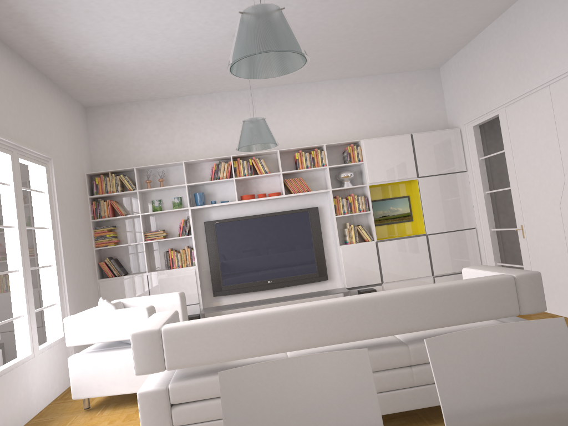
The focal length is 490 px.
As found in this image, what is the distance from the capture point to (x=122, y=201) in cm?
702

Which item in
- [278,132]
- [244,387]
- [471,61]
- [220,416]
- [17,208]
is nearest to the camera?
[244,387]

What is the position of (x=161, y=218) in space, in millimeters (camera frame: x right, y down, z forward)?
(-1761, 223, 7050)

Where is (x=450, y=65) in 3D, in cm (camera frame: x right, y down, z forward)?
(245, -203, 726)

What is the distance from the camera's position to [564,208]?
510 cm

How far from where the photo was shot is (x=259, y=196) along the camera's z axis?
699 cm

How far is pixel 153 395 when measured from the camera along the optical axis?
293 cm

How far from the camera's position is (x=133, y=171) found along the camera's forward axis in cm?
706

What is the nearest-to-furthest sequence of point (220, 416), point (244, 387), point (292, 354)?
point (244, 387), point (220, 416), point (292, 354)

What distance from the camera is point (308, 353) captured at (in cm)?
318

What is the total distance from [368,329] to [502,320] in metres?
1.10

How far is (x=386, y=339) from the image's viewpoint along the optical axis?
3.28m

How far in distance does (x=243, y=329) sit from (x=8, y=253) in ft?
8.64

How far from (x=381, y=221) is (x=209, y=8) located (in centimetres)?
402

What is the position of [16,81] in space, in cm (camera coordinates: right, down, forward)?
(-267, -121, 492)

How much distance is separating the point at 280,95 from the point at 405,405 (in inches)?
208

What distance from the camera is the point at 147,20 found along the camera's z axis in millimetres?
4704

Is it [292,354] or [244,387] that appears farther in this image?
[292,354]

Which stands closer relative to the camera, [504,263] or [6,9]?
[6,9]

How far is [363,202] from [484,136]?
195 cm

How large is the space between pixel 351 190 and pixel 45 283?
167 inches

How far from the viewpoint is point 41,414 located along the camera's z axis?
14.5ft

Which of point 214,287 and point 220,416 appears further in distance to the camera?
point 214,287
